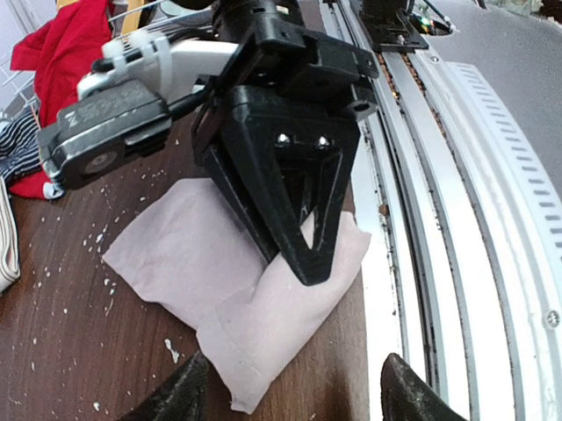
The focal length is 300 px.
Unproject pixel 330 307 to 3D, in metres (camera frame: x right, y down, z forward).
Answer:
(0.019, 0.042, 0.134)

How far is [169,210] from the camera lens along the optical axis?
0.165 m

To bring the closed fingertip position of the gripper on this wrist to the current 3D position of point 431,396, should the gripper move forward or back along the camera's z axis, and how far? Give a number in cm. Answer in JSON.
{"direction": "back", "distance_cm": 3.1}

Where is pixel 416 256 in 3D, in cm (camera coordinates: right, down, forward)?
(8.2, 2.4, 17.8)

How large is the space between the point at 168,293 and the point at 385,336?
0.124 m

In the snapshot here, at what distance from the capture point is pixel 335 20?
369 mm

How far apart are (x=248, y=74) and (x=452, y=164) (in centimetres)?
16.2

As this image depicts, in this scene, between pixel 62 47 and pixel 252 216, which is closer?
pixel 252 216

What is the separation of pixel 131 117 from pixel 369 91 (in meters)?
0.102

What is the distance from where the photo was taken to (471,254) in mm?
155

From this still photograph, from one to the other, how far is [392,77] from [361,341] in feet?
0.822

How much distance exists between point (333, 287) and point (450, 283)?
7.3cm

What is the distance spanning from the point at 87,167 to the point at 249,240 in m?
0.095

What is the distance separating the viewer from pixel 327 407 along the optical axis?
0.401 feet

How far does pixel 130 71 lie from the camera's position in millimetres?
92

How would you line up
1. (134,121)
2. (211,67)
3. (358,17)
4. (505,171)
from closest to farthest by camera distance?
(134,121) → (211,67) → (505,171) → (358,17)

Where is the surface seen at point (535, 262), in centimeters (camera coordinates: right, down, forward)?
(15.6, 2.8, 14.1)

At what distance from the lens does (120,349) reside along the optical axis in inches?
5.72

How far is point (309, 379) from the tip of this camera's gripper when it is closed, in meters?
0.047

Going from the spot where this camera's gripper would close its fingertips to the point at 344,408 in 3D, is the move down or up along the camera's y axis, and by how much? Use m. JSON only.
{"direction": "down", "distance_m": 0.039}

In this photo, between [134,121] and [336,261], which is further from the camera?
[336,261]

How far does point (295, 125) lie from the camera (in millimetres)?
122

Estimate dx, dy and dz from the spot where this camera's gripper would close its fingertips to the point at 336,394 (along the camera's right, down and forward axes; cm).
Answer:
(2.2, 3.3, 3.2)

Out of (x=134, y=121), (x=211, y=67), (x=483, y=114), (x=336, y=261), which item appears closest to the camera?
(x=134, y=121)

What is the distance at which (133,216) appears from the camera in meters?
0.198

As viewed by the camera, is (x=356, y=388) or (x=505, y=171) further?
(x=505, y=171)

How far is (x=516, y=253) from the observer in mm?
147
